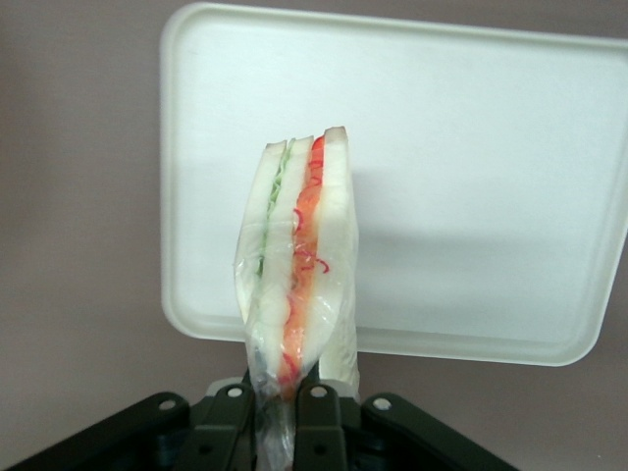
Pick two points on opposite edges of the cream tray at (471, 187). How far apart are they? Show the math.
Physical size ≈ 27.5 cm
Edge pixels: (376, 352), (403, 21)
Apparent size = sqrt((403 - 376)^2 + (352 - 21)^2) = 332 px
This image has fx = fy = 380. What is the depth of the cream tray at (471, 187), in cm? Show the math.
Distance = focal length * physical size / apparent size = 380 * 27.5 / 332 = 31.5 cm
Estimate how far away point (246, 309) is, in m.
0.133
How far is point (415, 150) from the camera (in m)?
0.306
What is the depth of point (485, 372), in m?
0.352
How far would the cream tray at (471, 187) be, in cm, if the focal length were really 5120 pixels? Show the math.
Distance = focal length * physical size / apparent size = 5120 * 27.5 / 332 = 424.1 cm
